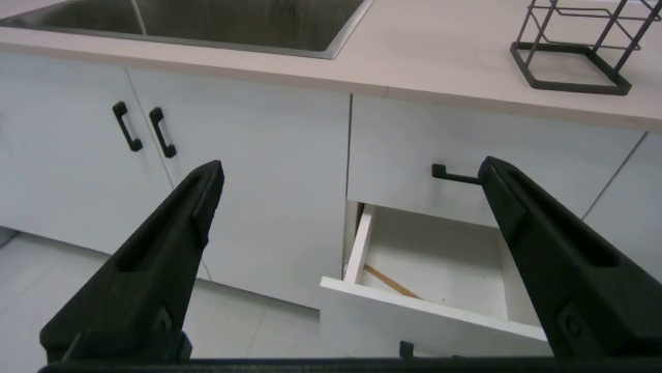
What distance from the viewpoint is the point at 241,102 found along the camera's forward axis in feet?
1.745

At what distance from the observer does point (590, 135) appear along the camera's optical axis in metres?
0.429

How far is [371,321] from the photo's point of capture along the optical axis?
50.1 cm

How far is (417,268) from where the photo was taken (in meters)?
0.699

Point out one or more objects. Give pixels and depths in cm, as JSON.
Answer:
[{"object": "pulled-out drawer", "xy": [440, 264], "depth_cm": 70.9}]

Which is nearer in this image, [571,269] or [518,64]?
[571,269]

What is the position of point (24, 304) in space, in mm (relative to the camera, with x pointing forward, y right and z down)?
(1006, -917, 342)

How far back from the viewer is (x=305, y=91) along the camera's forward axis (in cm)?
49.0

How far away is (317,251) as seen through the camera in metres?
0.723

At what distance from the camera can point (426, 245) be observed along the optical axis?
742 millimetres

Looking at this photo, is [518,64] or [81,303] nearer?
[81,303]

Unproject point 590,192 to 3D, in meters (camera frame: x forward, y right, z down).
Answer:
(0.481, 0.374, 0.003)

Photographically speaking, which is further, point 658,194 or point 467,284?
point 467,284

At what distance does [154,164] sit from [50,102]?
227 mm

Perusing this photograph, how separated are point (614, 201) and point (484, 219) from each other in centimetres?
17.4

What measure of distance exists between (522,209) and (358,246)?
0.487m

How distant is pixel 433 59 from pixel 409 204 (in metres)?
0.234

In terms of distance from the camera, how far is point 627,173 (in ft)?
1.477
